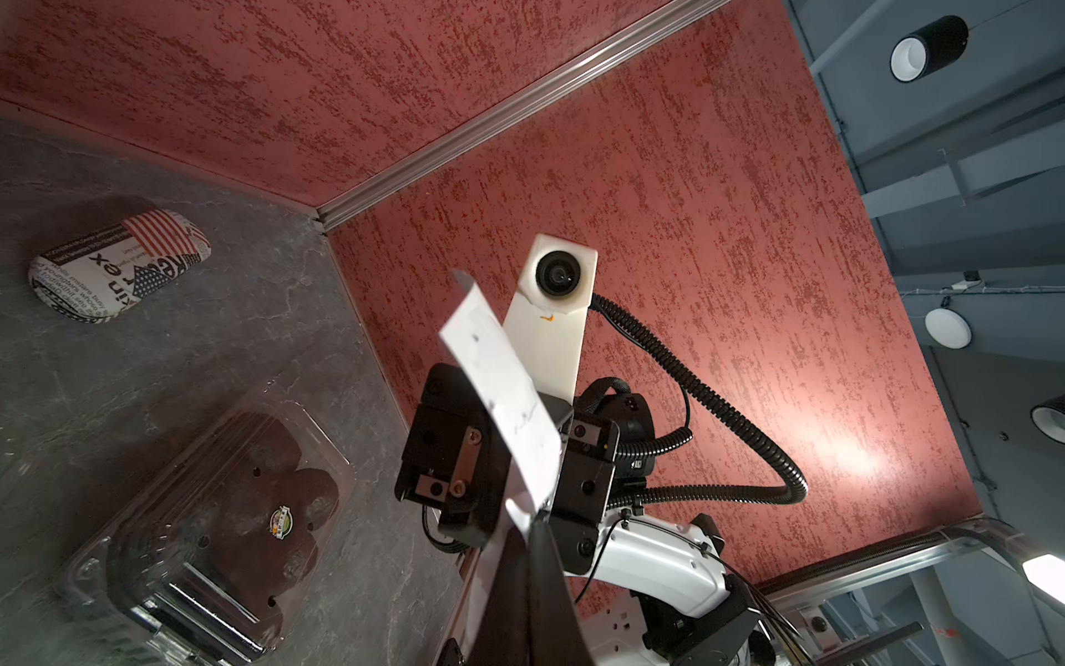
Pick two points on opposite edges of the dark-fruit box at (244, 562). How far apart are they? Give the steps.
Actual size ~ 14.6 cm
Endpoints: (159, 474), (294, 615)
Size in the image = sqrt((294 - 159)**2 + (615 - 474)**2) = 195 px
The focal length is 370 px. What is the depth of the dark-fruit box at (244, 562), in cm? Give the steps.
Distance from the camera = focal length * actual size / size in the image = 370 * 14.6 / 195 = 27.7 cm
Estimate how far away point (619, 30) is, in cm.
66.3
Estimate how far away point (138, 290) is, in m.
0.336
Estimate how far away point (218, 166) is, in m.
0.524
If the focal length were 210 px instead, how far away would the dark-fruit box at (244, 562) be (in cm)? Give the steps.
Distance from the camera = focal length * actual size / size in the image = 210 * 14.6 / 195 = 15.7 cm
